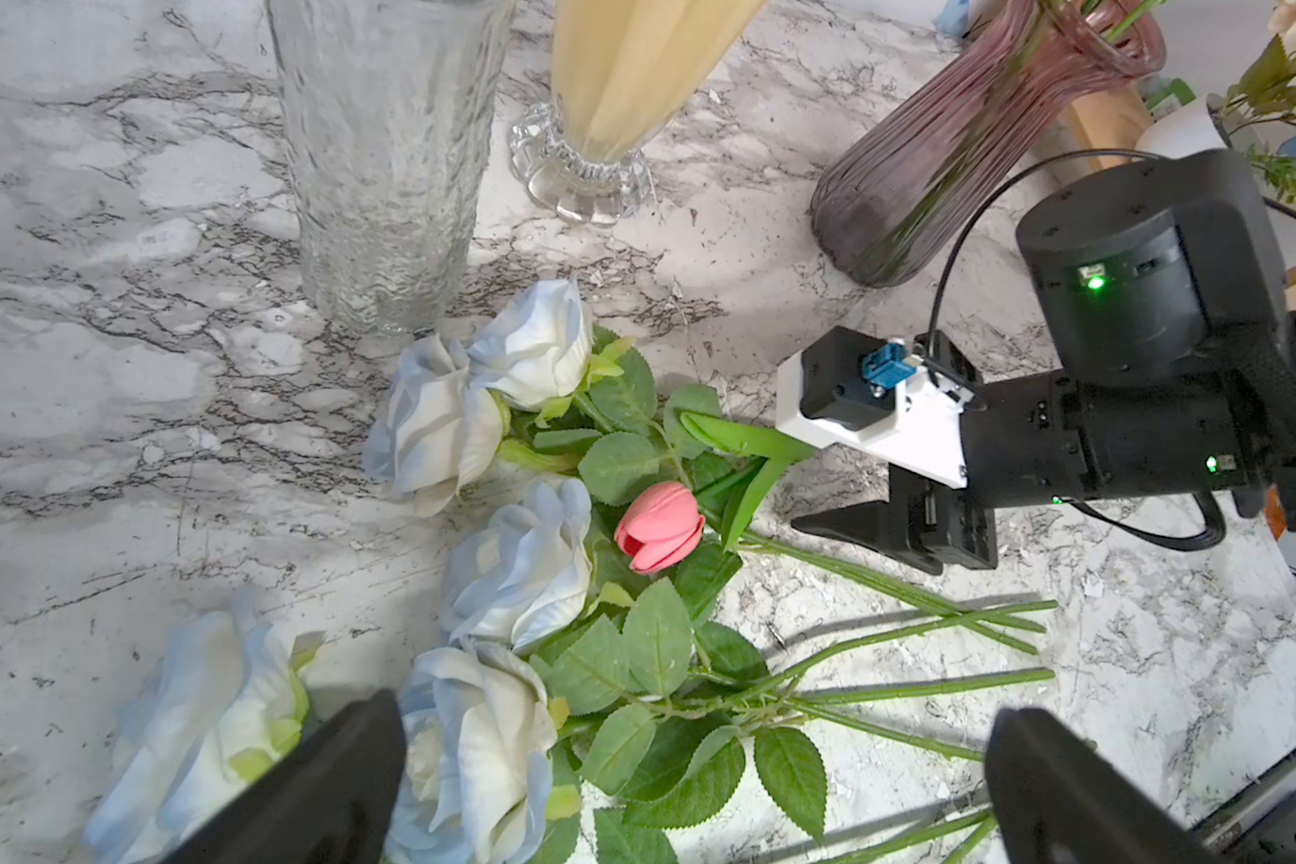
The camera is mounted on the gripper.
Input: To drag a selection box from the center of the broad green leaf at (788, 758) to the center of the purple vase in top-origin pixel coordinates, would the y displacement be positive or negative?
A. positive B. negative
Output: B. negative
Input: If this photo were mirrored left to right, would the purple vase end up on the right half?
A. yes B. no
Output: B. no
